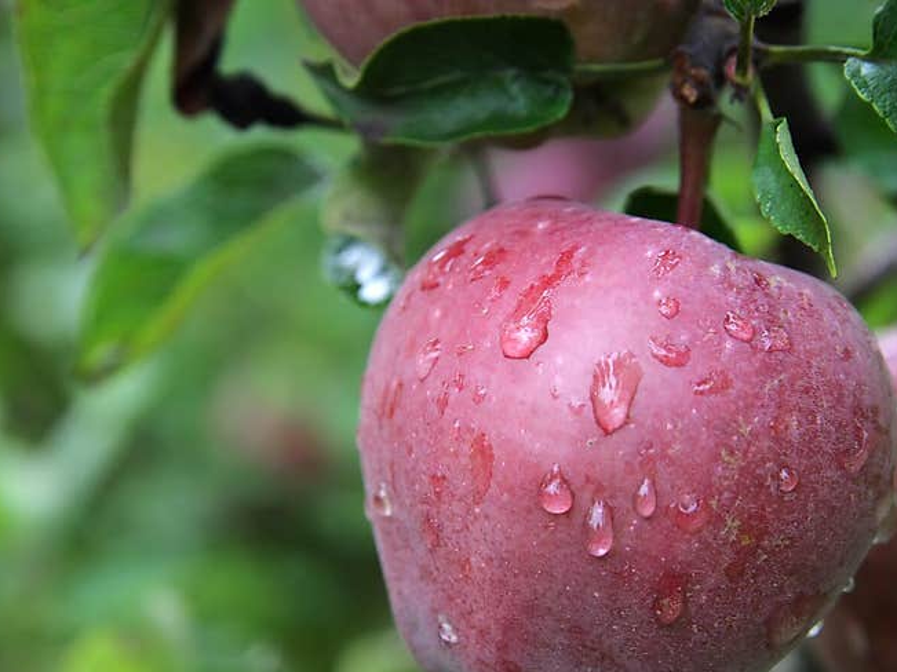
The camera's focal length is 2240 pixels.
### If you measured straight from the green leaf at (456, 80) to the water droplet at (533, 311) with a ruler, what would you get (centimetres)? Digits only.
4.3

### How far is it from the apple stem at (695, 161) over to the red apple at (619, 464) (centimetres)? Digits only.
5.5

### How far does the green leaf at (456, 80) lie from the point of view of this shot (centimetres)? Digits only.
33.6

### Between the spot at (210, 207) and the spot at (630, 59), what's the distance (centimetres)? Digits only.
10.7

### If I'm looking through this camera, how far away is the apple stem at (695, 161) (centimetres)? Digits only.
33.5

